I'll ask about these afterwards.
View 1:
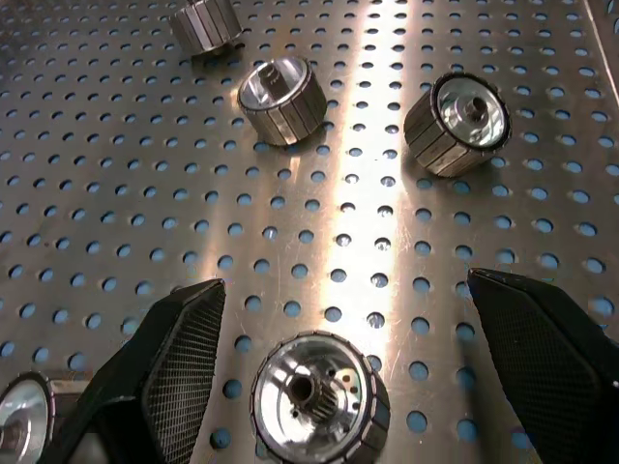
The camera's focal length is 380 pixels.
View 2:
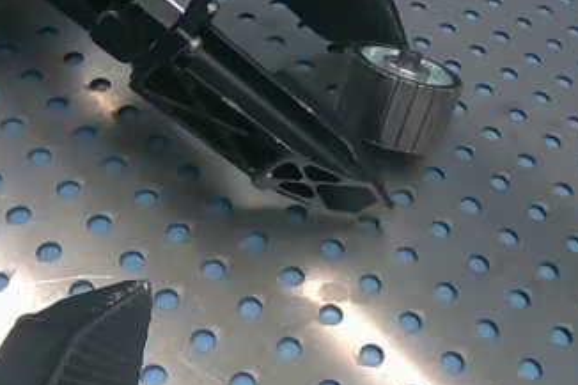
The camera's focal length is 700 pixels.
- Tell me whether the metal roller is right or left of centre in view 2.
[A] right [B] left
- A
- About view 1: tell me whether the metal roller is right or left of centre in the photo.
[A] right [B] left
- A
